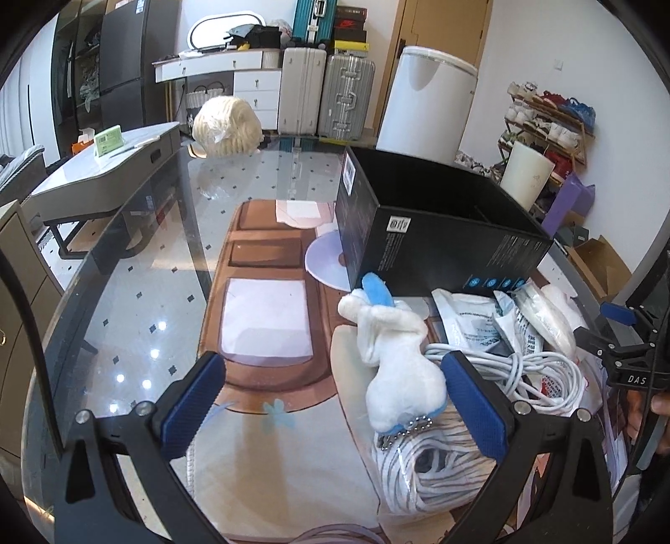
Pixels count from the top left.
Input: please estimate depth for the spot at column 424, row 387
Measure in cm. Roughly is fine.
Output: 9 centimeters
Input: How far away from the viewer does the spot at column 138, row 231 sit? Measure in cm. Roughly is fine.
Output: 20 centimeters
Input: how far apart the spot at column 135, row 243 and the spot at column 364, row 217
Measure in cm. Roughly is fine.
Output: 21 centimeters
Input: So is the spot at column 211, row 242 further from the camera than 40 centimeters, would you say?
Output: Nope
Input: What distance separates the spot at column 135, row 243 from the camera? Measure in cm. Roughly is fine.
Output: 19 centimeters
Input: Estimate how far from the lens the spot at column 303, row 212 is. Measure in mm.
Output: 251 millimeters
